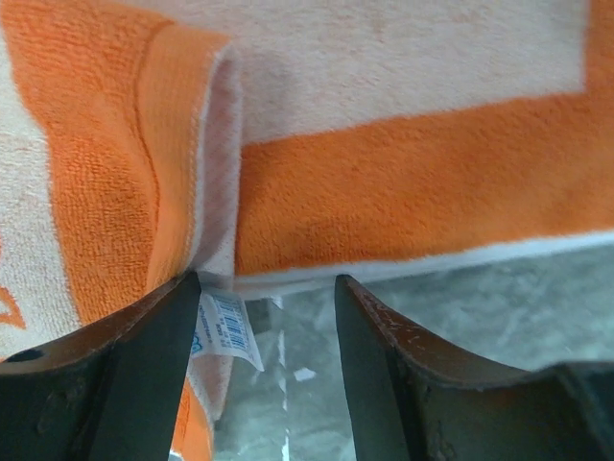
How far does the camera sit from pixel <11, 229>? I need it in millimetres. Roughly 131 mm.
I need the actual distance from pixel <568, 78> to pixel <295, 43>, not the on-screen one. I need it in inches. Approximately 3.0 in.
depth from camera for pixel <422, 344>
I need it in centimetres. About 8.6 cm from the camera.
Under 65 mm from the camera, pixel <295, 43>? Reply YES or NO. NO
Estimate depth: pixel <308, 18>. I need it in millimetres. Depth: 115 mm.
